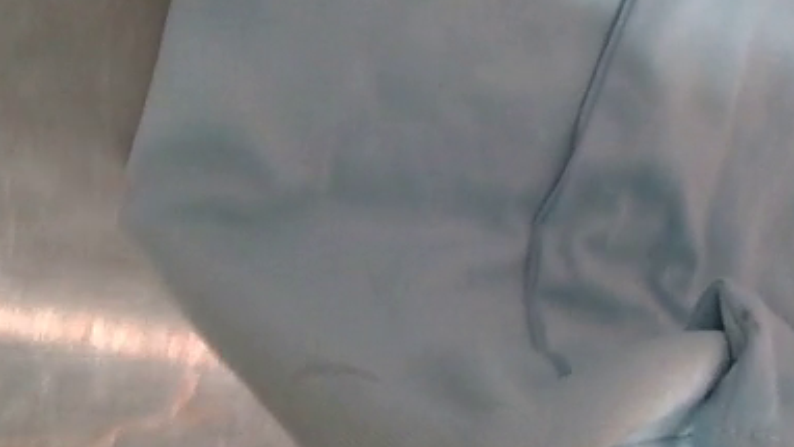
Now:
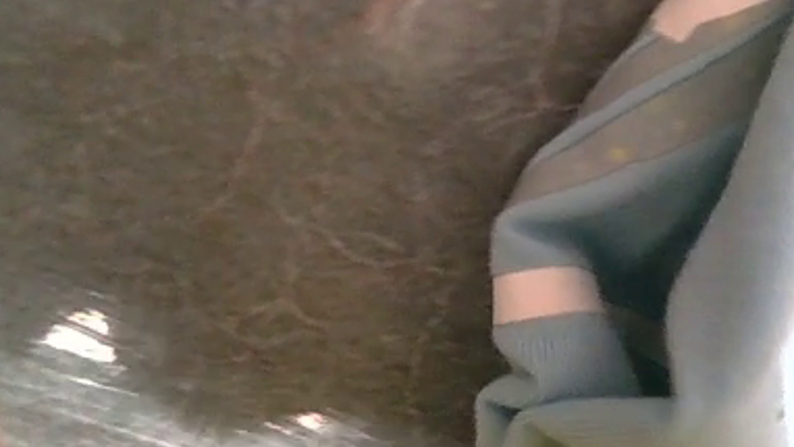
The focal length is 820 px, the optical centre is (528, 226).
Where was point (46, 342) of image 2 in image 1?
out of view
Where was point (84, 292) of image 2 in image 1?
out of view
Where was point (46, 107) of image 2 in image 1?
out of view
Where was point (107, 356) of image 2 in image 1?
out of view
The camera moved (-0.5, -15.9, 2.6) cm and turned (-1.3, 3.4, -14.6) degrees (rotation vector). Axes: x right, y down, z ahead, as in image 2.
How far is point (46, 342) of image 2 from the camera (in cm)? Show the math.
Match in image 1: out of view, so can't triangulate
Depth by eye ~ 7.6 cm
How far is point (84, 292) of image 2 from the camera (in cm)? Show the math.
Match in image 1: out of view, so can't triangulate
Depth by eye ~ 7.5 cm
